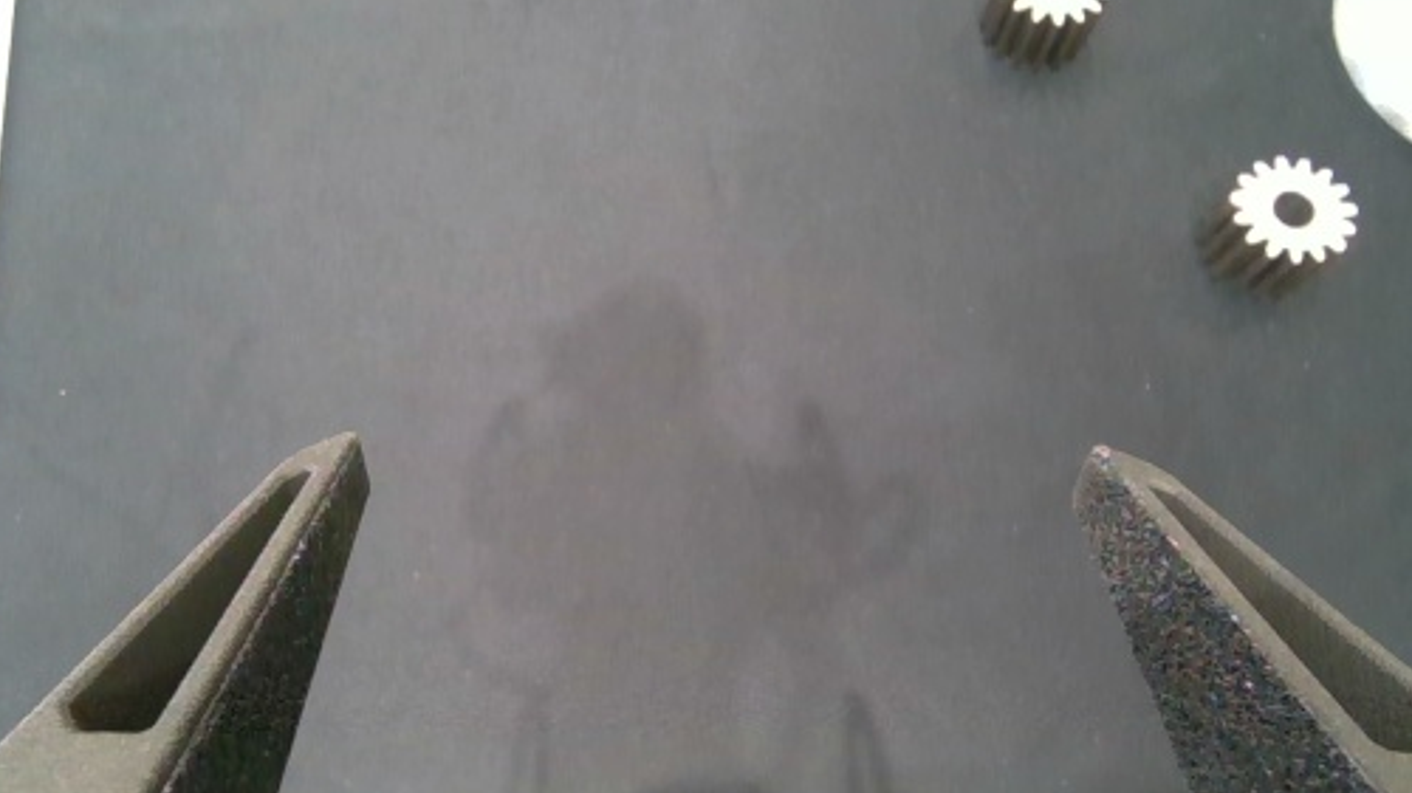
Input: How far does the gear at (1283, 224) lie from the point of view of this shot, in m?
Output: 0.331
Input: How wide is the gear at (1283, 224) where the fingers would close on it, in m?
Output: 0.040
